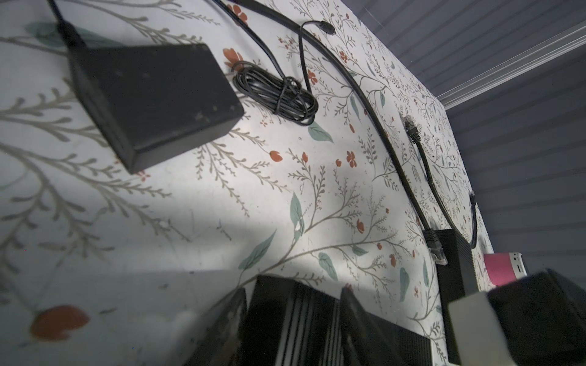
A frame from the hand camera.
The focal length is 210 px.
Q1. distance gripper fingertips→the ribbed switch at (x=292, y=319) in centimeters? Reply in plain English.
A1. Right now, the ribbed switch at (x=292, y=319) is 1.0 cm from the gripper tips.

